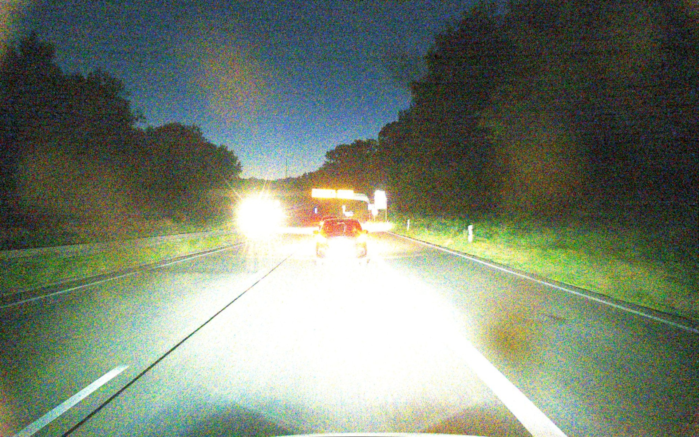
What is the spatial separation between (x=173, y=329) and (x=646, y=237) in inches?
562

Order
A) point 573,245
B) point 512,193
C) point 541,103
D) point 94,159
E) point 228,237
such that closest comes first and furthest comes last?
point 573,245, point 541,103, point 512,193, point 228,237, point 94,159

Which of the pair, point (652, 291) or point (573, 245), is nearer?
point (652, 291)

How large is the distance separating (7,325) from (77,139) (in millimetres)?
51566

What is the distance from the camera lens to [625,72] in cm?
1532

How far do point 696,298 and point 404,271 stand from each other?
26.7ft

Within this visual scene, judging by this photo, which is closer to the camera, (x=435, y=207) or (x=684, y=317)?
(x=684, y=317)

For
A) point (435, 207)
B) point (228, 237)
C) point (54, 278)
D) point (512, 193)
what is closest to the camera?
point (54, 278)

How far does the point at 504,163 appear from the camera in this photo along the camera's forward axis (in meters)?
34.4

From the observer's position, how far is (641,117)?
52.7ft

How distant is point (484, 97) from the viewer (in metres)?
35.5

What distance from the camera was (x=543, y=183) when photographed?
84.7ft

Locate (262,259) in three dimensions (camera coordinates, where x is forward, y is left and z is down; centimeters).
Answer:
(2232, 353, 161)

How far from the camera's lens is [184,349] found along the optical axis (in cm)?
688

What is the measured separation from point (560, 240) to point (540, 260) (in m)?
5.83

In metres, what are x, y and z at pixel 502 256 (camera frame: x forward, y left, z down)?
(21.37, -5.36, 1.44)

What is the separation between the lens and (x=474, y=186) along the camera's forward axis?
37.6m

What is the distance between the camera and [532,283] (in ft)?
45.3

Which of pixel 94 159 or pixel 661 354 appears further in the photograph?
pixel 94 159

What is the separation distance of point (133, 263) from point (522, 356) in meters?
15.5

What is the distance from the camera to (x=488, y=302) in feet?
35.1

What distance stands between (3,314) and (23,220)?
43.1 metres

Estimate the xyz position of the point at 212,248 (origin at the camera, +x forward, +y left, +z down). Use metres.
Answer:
(30.26, 7.36, 1.63)
